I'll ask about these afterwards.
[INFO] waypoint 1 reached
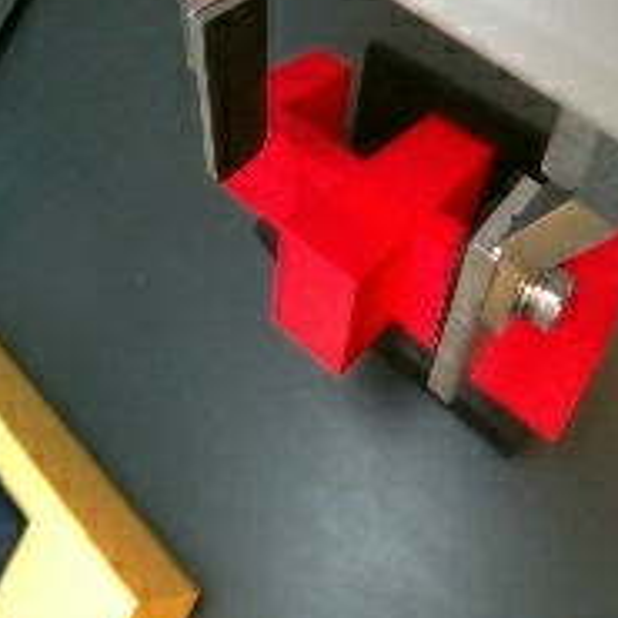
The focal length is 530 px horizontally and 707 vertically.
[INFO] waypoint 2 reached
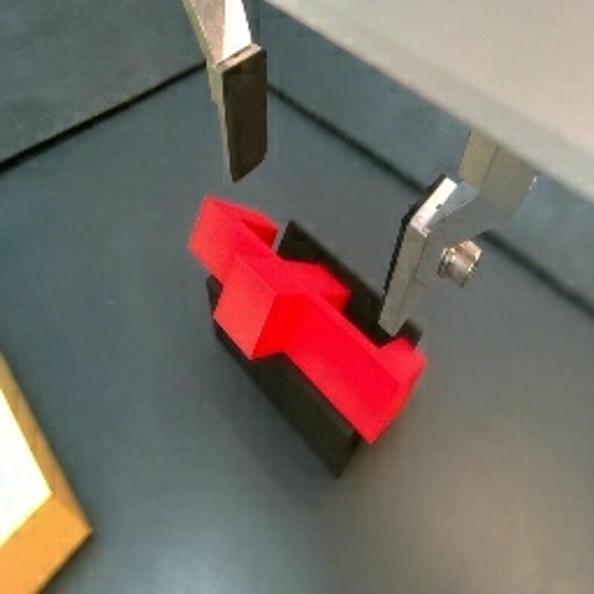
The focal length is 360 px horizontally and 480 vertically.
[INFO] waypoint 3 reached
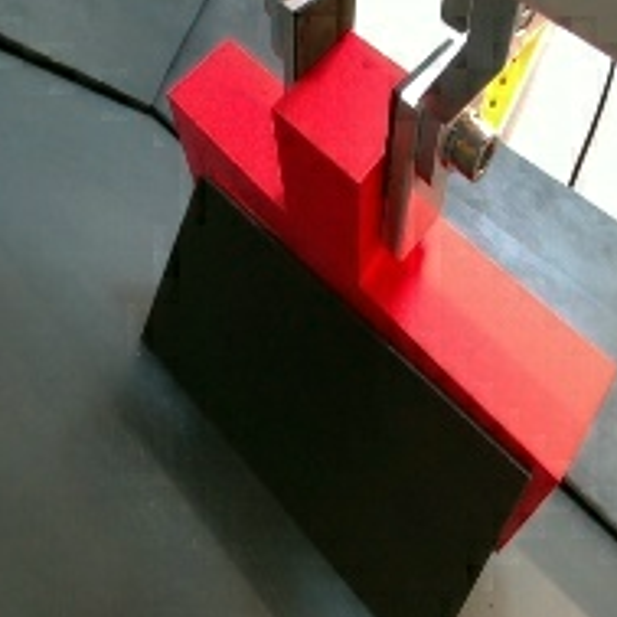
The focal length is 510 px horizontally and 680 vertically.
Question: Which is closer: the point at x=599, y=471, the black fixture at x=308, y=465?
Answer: The black fixture at x=308, y=465

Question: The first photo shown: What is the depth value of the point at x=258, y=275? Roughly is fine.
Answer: 0.27 m

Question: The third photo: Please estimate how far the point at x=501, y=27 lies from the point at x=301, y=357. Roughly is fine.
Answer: 0.08 m

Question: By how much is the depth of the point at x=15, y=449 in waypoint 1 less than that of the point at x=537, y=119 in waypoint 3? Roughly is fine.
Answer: 0.35 m

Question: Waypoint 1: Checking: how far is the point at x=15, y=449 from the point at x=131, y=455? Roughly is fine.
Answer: 0.06 m

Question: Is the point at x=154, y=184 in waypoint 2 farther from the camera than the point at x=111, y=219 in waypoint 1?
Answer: Yes

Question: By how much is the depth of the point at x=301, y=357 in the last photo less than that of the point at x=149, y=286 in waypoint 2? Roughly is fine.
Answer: 0.15 m

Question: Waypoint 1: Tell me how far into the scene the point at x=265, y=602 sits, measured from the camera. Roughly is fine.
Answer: 0.23 m

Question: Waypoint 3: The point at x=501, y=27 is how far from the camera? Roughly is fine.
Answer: 0.09 m

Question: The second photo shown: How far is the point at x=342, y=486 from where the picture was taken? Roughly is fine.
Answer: 0.23 m

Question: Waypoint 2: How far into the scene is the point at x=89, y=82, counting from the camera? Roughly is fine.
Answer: 0.41 m

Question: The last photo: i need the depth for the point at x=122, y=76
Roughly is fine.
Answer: 0.46 m

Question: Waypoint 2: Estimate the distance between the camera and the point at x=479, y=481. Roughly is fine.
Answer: 0.23 m

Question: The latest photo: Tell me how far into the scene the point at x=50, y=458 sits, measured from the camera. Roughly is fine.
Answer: 0.12 m

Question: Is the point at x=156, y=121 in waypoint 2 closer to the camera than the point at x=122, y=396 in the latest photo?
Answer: No

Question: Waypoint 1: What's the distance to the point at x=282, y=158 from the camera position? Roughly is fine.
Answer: 0.20 m

